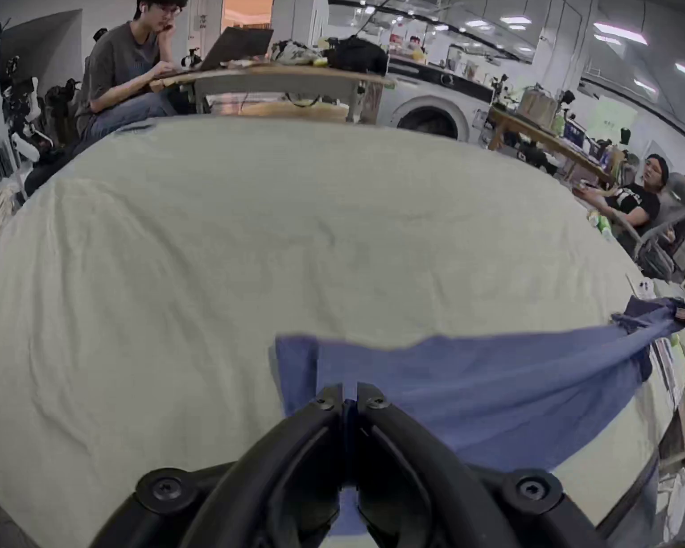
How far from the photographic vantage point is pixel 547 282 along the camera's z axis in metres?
0.282

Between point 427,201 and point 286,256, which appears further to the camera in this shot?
point 427,201

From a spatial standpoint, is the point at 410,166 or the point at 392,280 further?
the point at 410,166

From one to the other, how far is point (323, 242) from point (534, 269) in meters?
0.294

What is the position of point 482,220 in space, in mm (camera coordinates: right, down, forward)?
(210, -81, 339)

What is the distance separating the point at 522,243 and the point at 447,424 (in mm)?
312

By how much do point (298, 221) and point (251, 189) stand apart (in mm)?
88

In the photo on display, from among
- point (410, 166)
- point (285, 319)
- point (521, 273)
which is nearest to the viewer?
point (285, 319)

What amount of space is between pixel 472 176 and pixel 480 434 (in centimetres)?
44.3

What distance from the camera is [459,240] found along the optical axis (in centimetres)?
29.9

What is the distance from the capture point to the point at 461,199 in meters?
0.364

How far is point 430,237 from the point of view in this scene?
0.293 metres

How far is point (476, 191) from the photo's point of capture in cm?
39.2

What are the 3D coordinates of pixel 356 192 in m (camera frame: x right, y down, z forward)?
(0.019, -0.108, 0.326)

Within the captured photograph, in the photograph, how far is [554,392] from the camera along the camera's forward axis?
158mm

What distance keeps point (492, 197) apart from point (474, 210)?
0.083m

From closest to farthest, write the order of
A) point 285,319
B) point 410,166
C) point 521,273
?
point 285,319 < point 521,273 < point 410,166

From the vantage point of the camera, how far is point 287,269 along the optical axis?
0.765ft

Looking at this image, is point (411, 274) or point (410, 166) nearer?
point (411, 274)

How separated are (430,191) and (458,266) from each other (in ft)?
0.482

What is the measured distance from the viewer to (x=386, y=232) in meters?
0.285

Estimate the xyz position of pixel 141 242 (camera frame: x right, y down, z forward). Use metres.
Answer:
(-0.221, -0.034, 0.221)

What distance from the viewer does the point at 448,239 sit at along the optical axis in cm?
29.7
